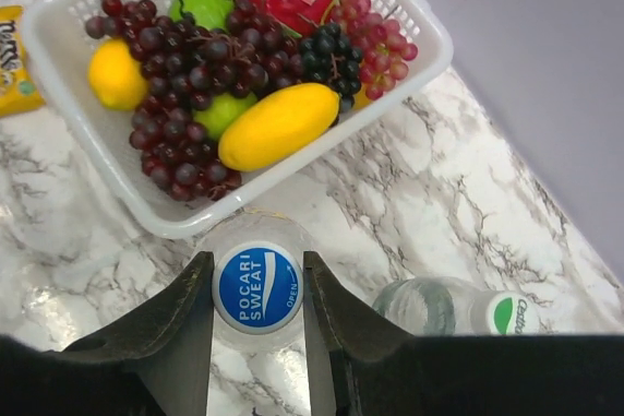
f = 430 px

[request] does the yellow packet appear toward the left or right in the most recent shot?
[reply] left
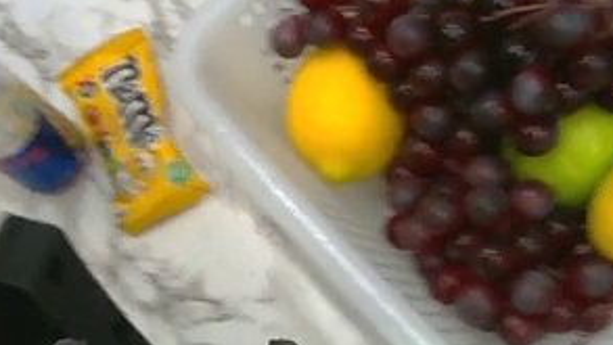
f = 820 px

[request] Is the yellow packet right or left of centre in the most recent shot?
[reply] left
